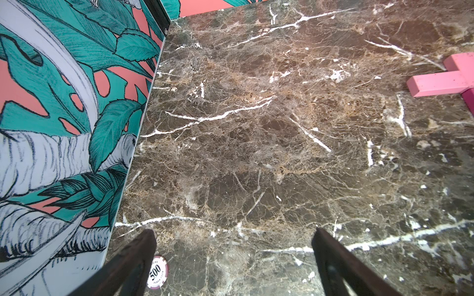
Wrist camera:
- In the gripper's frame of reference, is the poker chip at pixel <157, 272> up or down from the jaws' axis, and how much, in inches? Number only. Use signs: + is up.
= -7.5
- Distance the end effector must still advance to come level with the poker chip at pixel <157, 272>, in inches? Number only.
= 3.1
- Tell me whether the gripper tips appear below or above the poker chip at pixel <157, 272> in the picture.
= above
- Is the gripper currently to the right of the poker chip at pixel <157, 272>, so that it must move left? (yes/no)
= yes
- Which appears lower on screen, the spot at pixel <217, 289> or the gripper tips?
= the spot at pixel <217, 289>
